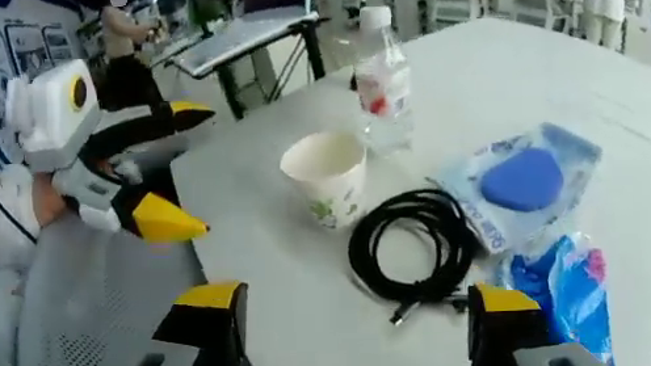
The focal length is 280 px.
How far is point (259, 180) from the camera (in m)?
0.353
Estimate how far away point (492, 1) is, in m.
2.869
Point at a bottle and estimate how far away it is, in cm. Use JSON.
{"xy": [383, 76], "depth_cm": 27.4}
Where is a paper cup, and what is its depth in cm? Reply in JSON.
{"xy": [326, 163], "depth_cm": 26.9}
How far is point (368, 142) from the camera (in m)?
0.380
